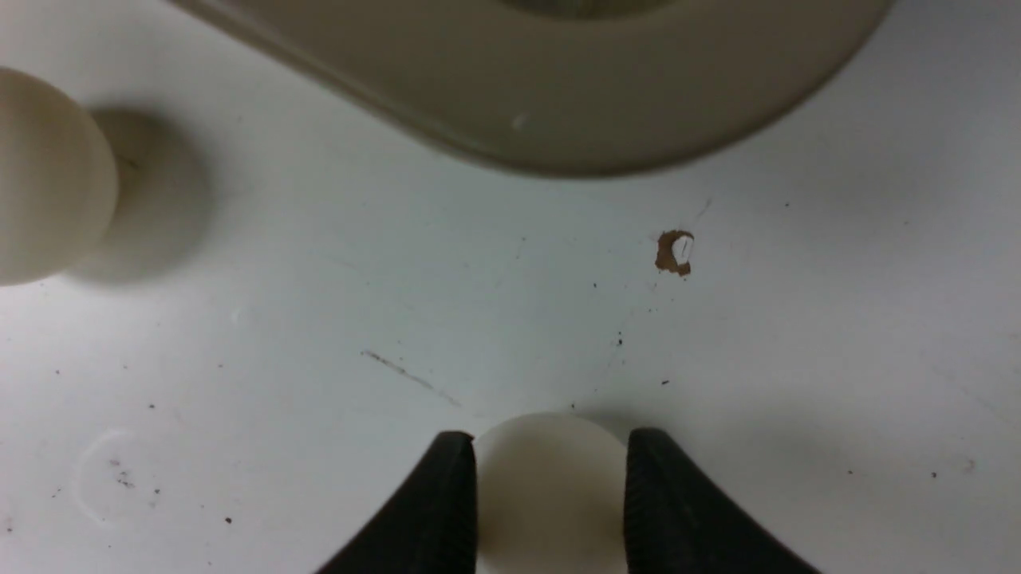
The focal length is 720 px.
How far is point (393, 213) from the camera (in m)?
0.154
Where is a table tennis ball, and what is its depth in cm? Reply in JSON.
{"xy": [58, 168], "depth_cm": 12.4}
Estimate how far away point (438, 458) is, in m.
0.105
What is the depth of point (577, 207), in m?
0.156
